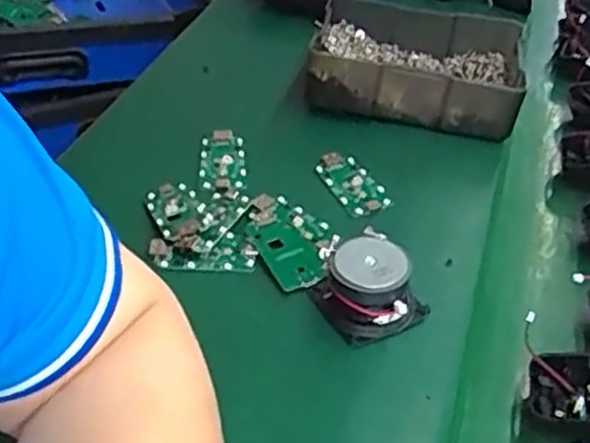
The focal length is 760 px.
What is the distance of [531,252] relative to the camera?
480mm

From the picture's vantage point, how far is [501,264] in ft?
1.545

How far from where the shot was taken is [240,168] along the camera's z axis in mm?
526

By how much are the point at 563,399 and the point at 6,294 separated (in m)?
0.274

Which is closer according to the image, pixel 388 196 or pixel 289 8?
pixel 388 196

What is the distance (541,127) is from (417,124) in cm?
10.7

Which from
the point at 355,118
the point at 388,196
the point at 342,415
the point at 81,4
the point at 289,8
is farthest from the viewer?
the point at 81,4

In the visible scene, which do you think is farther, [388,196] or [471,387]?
[388,196]

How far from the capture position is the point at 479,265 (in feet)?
1.542

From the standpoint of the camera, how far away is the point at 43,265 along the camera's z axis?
0.849 ft

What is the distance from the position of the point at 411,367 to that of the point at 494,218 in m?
0.152

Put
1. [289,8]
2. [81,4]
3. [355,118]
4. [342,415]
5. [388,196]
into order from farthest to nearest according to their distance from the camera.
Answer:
[81,4] → [289,8] → [355,118] → [388,196] → [342,415]

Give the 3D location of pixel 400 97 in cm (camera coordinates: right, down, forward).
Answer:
(7.8, -9.2, 56.4)

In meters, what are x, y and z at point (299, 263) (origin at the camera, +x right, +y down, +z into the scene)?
(0.003, 0.025, 0.446)

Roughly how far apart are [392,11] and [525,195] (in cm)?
20.2

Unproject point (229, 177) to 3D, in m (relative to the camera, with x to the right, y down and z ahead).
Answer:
(-0.045, -0.030, 0.521)

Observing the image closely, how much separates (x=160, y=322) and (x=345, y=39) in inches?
15.98

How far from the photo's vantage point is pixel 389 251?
1.368 feet

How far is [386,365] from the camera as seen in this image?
39.8cm

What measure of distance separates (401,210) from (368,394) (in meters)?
0.147

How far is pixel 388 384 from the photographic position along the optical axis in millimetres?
389

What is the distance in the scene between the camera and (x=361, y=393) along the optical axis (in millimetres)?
387
